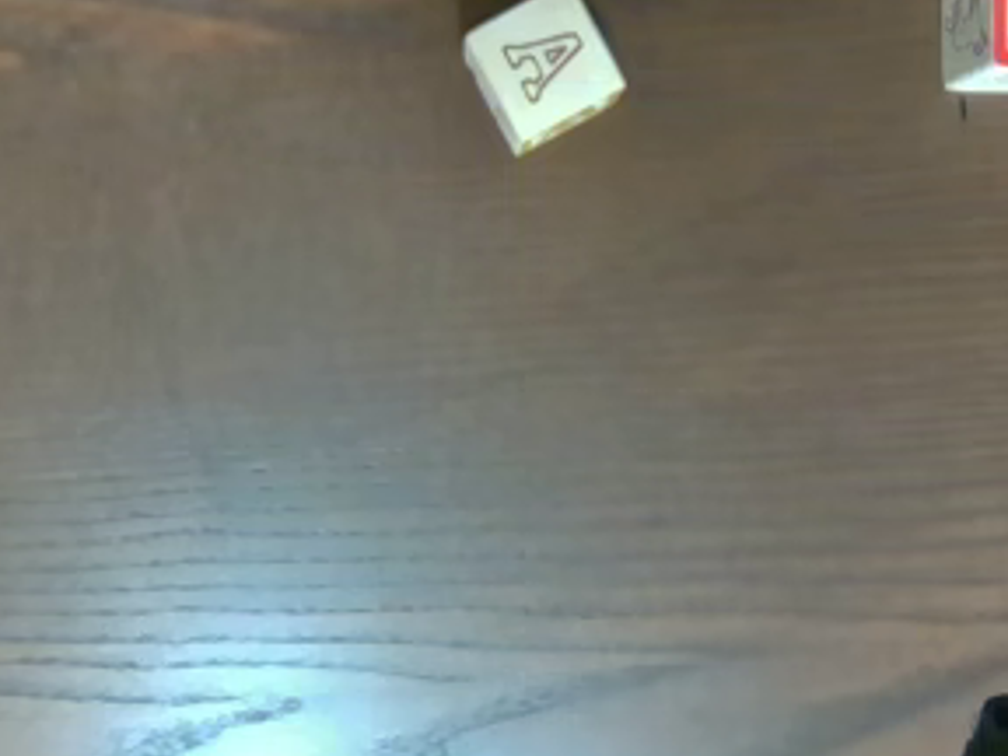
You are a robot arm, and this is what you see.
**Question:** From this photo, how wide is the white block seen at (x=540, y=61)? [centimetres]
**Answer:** 3.2 centimeters

